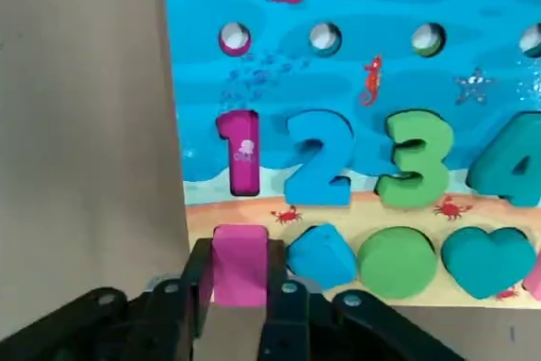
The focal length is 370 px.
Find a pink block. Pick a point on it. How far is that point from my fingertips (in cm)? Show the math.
Where the fingertips would meet: pixel (241, 258), depth ≈ 15.6 cm
Pink block: pixel (240, 264), depth ≈ 14.6 cm
Forward = object depth − fingertip depth = 14.6 − 15.6 = -1.0 cm
Right of the fingertips ≈ 0.0 cm
Down from the fingertips ≈ -0.1 cm
Straight-line distance = √(forward² + right² + down²) = √((-1.0)² + 0.0² + (-0.1)²) = 1.0 cm
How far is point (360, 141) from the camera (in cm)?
14.2
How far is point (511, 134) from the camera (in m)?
0.14
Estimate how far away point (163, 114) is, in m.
0.15
